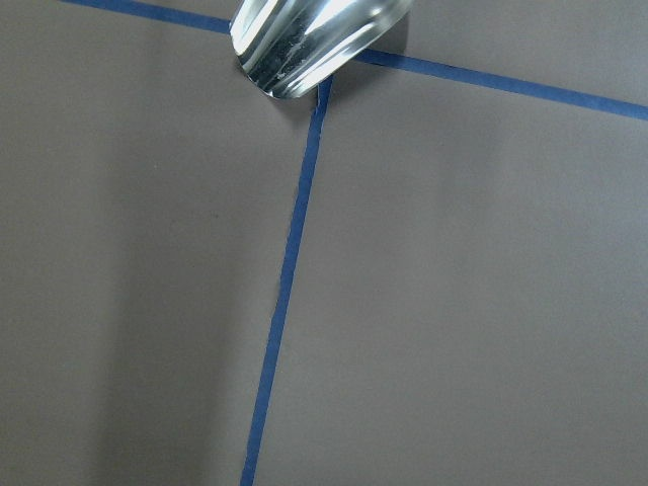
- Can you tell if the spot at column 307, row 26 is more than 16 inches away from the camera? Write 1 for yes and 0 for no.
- 0
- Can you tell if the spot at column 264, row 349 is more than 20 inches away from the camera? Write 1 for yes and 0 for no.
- 0
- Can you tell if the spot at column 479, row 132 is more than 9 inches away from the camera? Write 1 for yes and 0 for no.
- 1
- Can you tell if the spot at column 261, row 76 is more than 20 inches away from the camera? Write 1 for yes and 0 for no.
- 0
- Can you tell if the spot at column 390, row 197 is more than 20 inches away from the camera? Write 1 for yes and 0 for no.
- 0
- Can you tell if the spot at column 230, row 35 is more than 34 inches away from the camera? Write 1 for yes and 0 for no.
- 0
